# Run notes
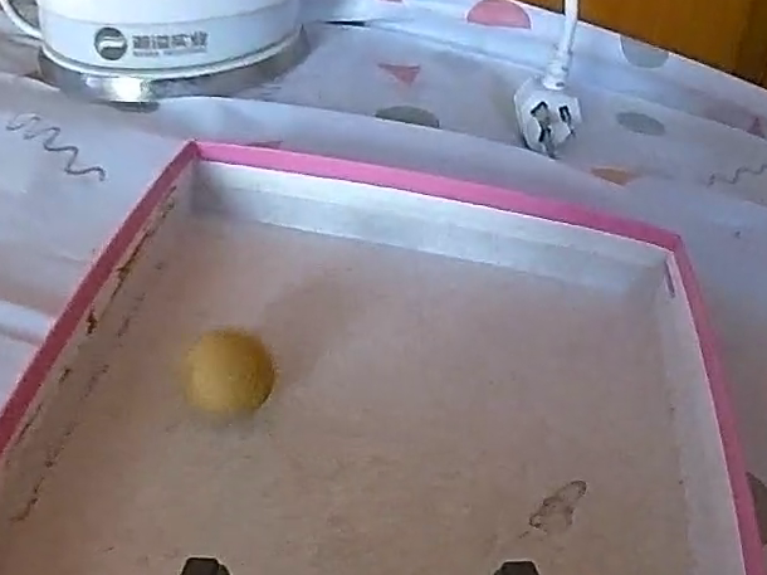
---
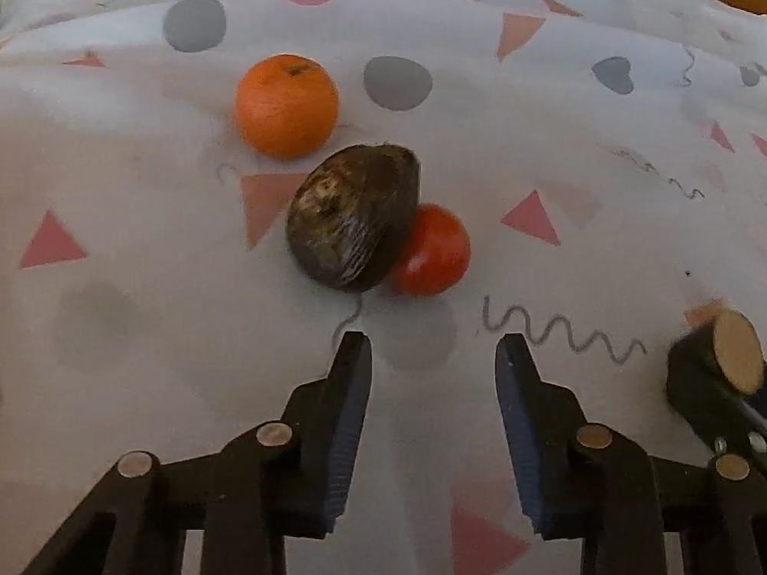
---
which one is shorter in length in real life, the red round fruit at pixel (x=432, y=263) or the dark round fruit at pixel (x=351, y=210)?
The red round fruit.
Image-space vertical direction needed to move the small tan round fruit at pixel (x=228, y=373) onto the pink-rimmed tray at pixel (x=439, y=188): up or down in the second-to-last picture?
Up.
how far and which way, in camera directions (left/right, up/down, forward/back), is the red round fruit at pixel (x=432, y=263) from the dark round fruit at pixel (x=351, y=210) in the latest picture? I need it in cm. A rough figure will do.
2 centimeters to the right, then 2 centimeters down, then 1 centimeter forward.
